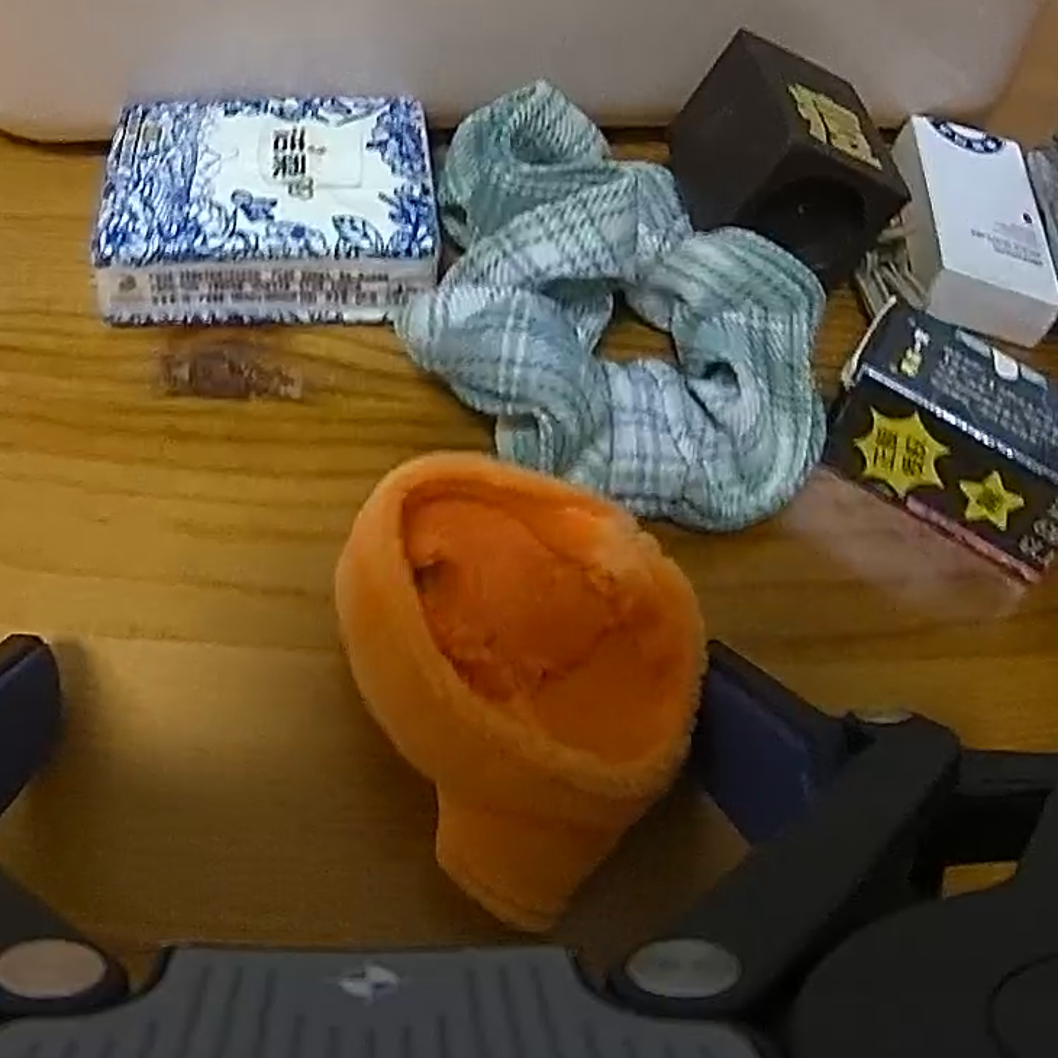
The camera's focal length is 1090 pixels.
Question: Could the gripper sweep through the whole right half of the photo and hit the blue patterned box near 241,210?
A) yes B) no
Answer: B

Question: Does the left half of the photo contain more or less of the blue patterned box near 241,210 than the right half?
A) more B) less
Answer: A

